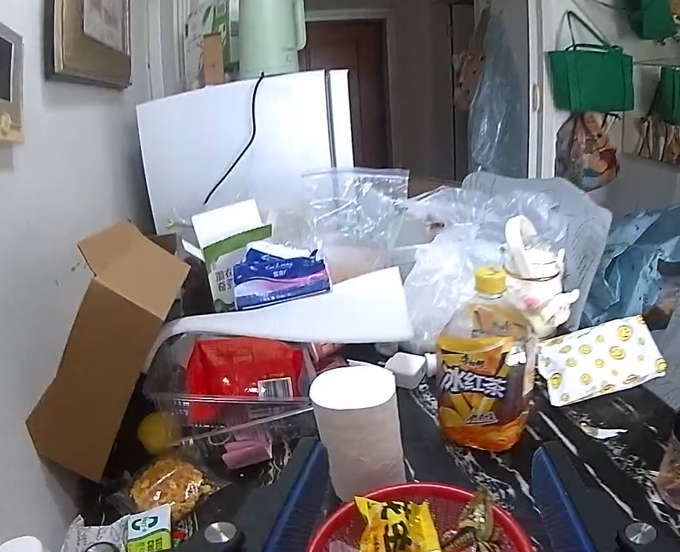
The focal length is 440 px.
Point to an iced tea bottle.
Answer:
(484, 375)

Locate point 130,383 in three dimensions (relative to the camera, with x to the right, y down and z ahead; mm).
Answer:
(-220, 100, 399)

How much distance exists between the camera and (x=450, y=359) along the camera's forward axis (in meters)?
0.404

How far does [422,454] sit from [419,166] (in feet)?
10.854

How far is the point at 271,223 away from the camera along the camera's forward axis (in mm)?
726

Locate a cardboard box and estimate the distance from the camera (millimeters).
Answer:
(104, 347), 382 millimeters

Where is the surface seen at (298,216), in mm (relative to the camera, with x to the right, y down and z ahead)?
(-70, -97, 705)

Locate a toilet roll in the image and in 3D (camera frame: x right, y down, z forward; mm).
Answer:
(357, 431), at (13, 130, 348)

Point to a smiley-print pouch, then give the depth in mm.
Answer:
(601, 357), 472 mm

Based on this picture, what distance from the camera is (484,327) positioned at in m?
0.383

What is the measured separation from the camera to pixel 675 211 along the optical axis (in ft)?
4.911

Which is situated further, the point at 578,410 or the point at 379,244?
the point at 379,244

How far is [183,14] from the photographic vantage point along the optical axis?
4.152 feet

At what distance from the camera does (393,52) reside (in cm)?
347.9

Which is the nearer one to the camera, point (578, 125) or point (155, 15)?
point (155, 15)

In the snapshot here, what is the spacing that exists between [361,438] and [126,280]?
0.285m

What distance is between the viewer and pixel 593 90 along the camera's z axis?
1.611m

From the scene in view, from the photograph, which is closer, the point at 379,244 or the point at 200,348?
the point at 200,348

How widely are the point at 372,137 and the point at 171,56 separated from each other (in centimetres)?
269.9

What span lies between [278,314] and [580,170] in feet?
5.940

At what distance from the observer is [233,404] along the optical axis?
1.551ft
